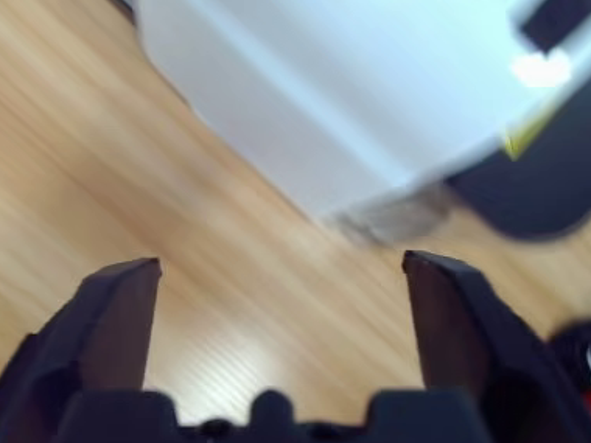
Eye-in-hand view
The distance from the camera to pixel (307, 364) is 35 cm.
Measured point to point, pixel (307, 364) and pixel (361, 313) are 6 cm apart.
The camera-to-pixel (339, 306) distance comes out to 36 cm.
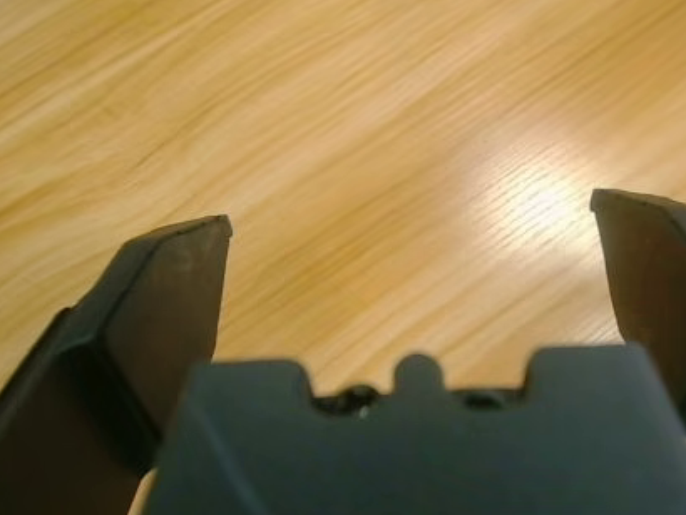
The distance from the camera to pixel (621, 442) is 5 cm.
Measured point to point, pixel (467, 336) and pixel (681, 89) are 18 cm apart.
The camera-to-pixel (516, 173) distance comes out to 25 cm.
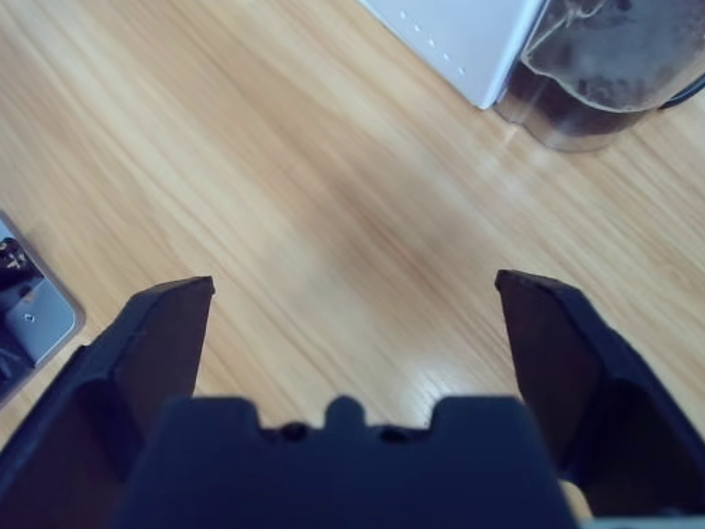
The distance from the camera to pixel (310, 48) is 28 cm.
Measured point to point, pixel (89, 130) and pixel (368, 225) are 20 cm apart.
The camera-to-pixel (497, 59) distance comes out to 21 cm.
